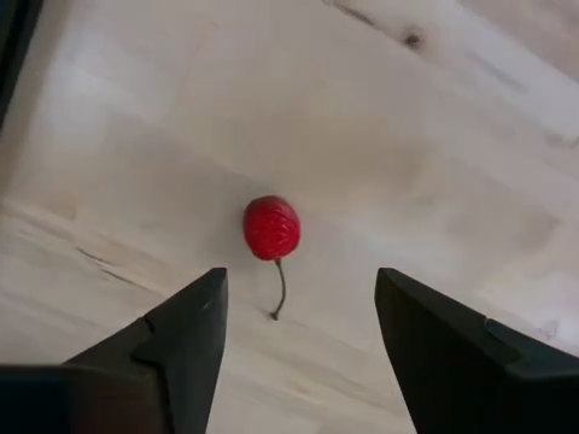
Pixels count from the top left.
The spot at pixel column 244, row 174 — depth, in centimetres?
14.9 centimetres
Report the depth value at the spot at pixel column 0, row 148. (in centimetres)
13.9 centimetres
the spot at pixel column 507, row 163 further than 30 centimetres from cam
No
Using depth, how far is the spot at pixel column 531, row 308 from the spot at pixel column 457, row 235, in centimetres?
5.2 centimetres
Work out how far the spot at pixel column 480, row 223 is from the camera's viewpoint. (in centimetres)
16.3 centimetres
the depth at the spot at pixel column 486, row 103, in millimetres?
148 millimetres
